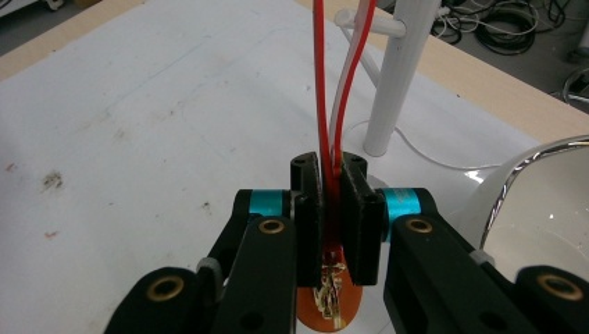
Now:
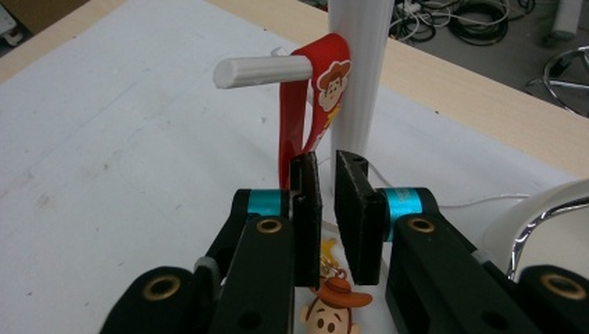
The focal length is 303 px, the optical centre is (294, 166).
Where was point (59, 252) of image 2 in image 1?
[133, 175]
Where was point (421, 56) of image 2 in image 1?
[450, 49]
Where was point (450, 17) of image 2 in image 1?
[478, 24]
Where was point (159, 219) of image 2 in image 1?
[216, 157]
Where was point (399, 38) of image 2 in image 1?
hidden
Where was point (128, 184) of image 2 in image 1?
[191, 128]
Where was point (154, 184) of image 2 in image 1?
[213, 130]
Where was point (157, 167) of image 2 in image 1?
[216, 117]
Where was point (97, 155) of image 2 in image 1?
[164, 102]
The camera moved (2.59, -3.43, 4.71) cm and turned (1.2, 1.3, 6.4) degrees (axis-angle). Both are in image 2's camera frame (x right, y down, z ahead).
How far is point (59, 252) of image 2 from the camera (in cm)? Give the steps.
Match in image 1: (133, 175)
Lens distortion: small
Corrected for the turn = (133, 175) rotated by (-1.2, -1.3, -6.4) degrees = (126, 200)
Shift in x = 126 - 59 = 67 px
Pixels from centre = 126 - 294 = -168 px
Depth = (focal length · move right - pixels from centre · move ahead) / shift = (303 · 2.59 - (-168) · 4.71) / 67 = (784.77 - (-791.28)) / 67 = 1576.05 / 67 = 23.5 cm
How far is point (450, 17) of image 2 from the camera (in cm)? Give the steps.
Match in image 1: (478, 24)
Lens distortion: small
Corrected for the turn = (478, 24) rotated by (-1.2, -1.3, -6.4) degrees = (451, 15)
Shift in y = 15 - 17 = -2 px, too small to triangulate
Depth ≈ 122.4 cm
